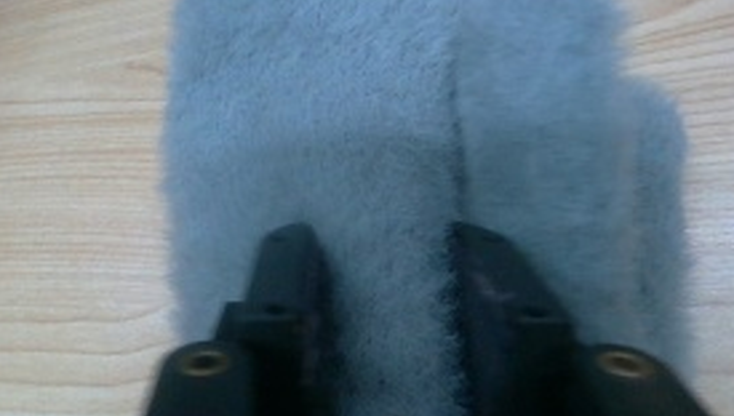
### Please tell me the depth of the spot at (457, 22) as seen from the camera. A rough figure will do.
14 centimeters.

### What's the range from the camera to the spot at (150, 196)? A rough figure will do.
18 centimeters.

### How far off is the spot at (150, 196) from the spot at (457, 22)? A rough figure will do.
10 centimeters.

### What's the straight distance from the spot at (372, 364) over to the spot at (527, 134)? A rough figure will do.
6 centimeters.

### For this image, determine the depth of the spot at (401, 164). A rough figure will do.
12 centimeters.

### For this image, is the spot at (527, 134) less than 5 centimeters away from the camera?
No.

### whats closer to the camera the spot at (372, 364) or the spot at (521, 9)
The spot at (372, 364).

